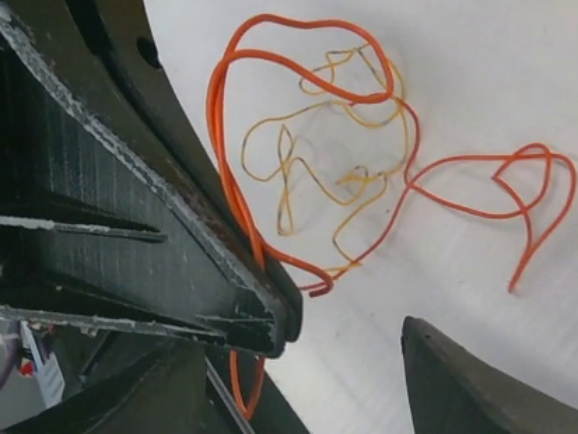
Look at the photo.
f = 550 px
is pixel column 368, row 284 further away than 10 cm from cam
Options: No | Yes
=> Yes
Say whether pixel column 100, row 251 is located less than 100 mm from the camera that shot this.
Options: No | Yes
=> No
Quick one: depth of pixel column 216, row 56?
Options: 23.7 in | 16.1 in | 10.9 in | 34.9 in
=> 16.1 in
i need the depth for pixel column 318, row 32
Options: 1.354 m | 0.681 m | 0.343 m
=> 0.343 m
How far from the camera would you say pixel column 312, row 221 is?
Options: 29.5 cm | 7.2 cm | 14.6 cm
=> 29.5 cm
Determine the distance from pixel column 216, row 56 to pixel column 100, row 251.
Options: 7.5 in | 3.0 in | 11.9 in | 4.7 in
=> 11.9 in
